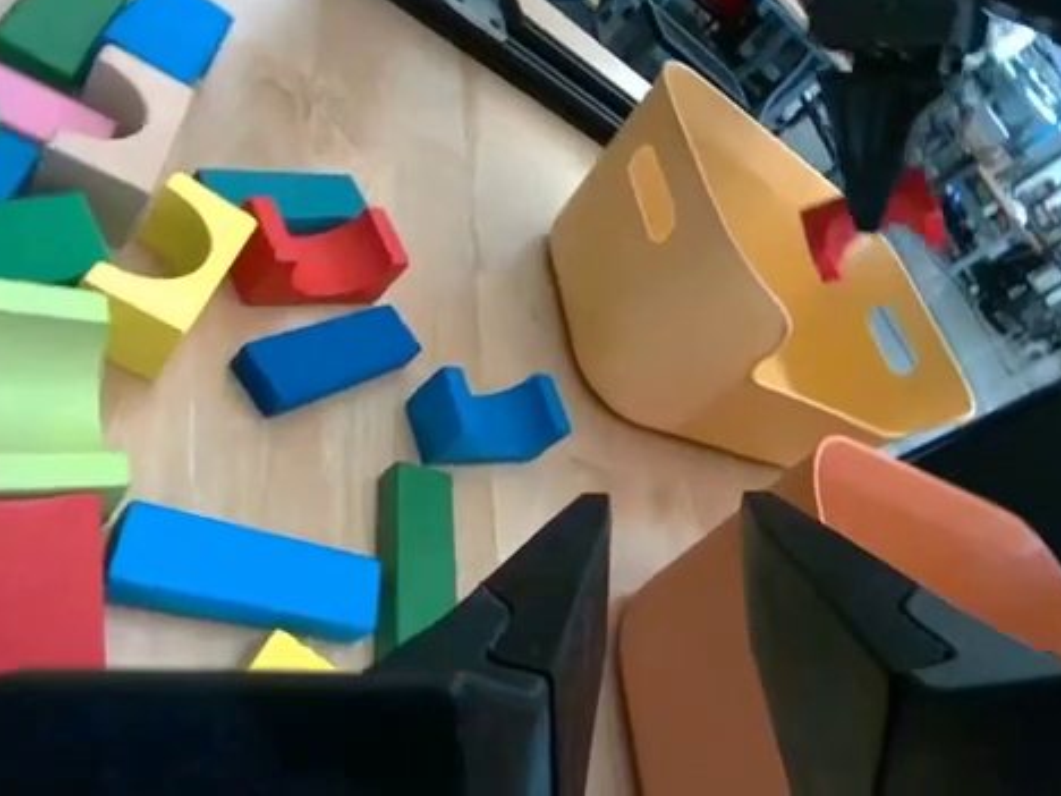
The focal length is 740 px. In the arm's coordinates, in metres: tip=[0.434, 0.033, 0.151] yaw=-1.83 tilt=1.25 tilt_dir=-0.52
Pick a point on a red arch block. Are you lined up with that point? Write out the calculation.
Red arch block: pixel (338, 264)
Where the gripper would land if it went straight down: (279, 790)
Offset right in the picture ≈ -0.043 m, ignoring height (the point only appears right of the landing spot because of the viewpoint)
Offset up in the picture ≈ 0.186 m
Picture right, in the arm's axes = (cos(yaw), sin(yaw)) = (cos(-1.83), sin(-1.83)) = (-0.256, -0.967)
Picture up, in the arm's axes = (-sin(yaw), cos(yaw)) = (0.967, -0.256)
Move = offset right × picture right + offset up × picture up = -0.043 × (-0.256, -0.967) + 0.186 × (0.967, -0.256) = (0.191, -0.006) m
Target = tip + move = (0.434, 0.033) + (0.191, -0.006) = (0.625, 0.027) m
Length of the move = √(0.191² + (-0.006)²) = 0.191 m
Lined up (within 0.02 m)? 0.191 ≥ 0.02, so no
